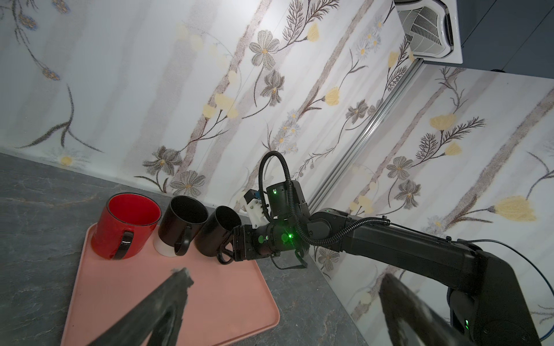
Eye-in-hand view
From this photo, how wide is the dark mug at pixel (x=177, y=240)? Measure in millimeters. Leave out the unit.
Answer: 75
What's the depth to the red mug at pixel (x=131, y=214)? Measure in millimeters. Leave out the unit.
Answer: 396
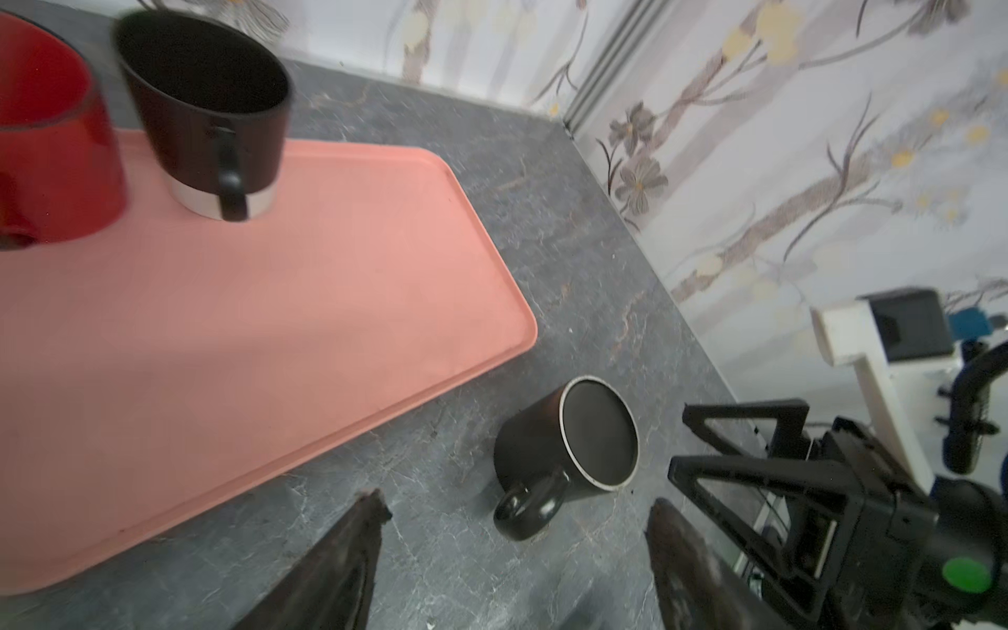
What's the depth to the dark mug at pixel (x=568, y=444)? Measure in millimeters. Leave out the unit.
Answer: 241
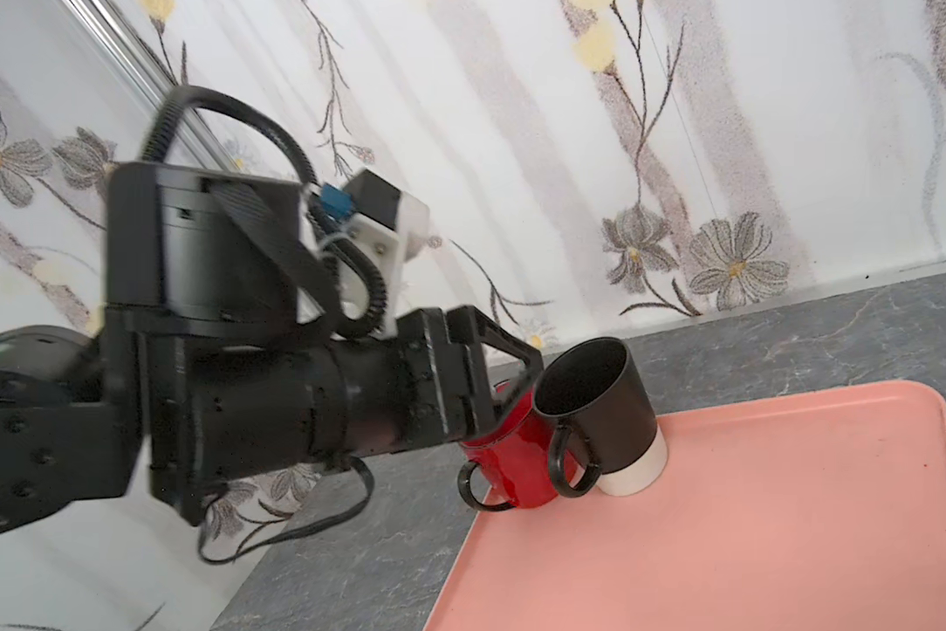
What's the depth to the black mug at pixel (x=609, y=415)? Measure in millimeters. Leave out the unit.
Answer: 451
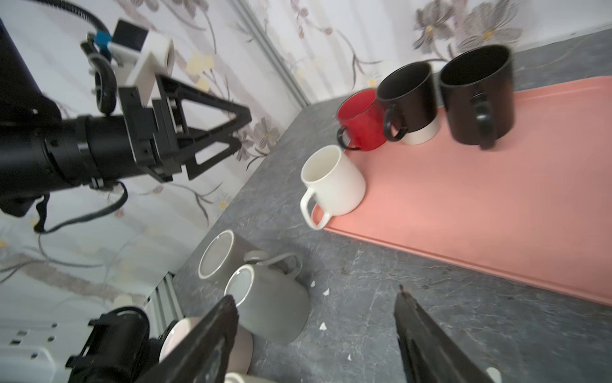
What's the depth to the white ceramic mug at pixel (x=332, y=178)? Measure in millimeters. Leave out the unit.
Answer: 335
